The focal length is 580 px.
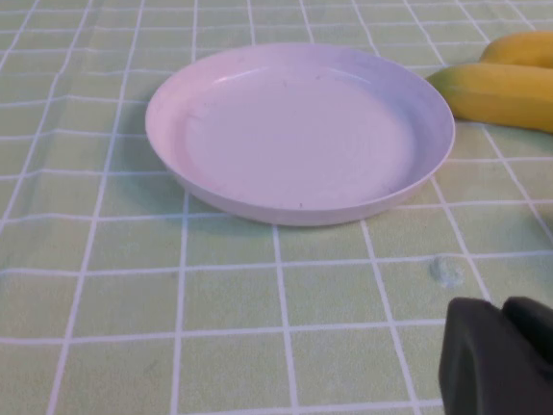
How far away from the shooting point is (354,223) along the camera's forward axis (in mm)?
330

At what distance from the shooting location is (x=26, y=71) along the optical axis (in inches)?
18.14

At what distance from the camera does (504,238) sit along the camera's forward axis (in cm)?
32.3

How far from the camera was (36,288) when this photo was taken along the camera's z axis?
0.291m

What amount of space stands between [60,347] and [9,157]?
0.163 meters

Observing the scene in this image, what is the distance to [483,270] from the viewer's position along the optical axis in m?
0.304

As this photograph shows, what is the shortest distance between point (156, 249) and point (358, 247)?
0.109 m

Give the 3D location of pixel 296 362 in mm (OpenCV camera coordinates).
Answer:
(9, 70, 260)

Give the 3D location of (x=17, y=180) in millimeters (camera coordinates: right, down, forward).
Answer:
(-158, -16, 356)

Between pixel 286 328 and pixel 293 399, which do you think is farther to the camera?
pixel 286 328

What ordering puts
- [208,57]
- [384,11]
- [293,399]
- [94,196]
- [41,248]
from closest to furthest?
[293,399] < [41,248] < [94,196] < [208,57] < [384,11]

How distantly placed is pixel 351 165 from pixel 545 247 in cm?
12.0

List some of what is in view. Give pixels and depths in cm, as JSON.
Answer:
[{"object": "pink plate", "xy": [297, 135], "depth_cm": 39.2}, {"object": "bananas", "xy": [518, 95], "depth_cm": 38.7}]

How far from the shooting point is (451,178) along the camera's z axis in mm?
363

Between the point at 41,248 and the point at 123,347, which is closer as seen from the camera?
the point at 123,347

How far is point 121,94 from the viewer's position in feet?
1.431

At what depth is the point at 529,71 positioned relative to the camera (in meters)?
0.393

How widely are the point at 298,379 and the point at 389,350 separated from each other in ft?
0.148
